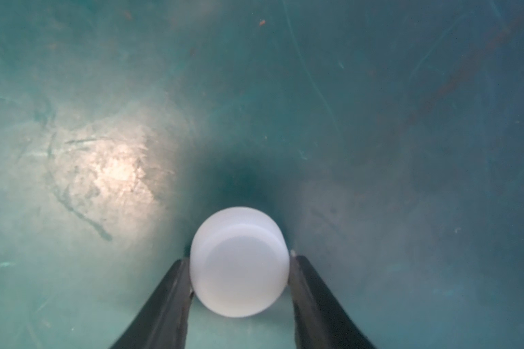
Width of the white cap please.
around 0.039 metres
